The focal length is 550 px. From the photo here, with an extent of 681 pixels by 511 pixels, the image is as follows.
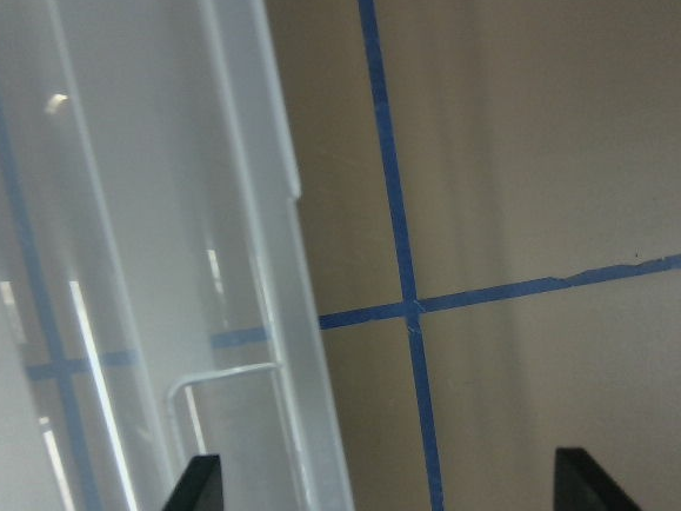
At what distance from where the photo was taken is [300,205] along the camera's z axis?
36.1 cm

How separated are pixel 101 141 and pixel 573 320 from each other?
0.339 meters

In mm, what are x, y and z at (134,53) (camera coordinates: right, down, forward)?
(-127, -124, 340)

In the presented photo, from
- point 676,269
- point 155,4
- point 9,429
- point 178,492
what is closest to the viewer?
point 178,492

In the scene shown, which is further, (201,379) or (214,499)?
(201,379)

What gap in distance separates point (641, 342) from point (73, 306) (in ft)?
1.294

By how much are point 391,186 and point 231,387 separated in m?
0.174

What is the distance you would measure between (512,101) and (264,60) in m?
0.164

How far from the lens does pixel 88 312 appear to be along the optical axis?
35.7cm

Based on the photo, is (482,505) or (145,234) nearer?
(145,234)

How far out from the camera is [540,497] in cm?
40.2

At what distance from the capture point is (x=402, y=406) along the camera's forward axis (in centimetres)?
38.4

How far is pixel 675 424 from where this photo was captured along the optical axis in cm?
40.4

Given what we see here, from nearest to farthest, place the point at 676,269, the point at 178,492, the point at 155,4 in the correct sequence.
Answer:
the point at 178,492 < the point at 155,4 < the point at 676,269

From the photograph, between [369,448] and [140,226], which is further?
[369,448]

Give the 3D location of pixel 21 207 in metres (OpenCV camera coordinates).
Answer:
(-0.200, -0.030, 0.345)

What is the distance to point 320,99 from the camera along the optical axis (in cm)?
35.3

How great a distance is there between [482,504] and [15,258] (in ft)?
1.195

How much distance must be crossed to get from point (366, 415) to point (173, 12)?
11.46 inches

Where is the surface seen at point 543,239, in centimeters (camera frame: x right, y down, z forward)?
(14.1, -1.1, 37.7)

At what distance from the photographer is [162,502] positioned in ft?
1.238

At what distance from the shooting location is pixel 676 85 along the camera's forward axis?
1.216ft

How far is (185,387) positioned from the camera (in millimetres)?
369
